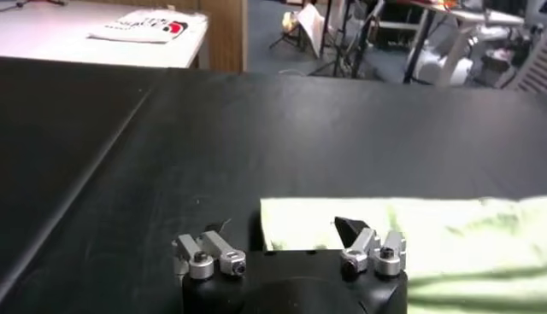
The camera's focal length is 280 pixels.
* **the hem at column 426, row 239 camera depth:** 0.283 m
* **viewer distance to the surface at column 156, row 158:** 0.362 m
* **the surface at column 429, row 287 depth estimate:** 0.237 m
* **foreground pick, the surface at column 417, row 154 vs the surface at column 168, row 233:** the surface at column 168, row 233
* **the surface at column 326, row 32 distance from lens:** 3.125 m
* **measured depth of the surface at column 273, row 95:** 0.528 m
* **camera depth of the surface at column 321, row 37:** 3.158 m
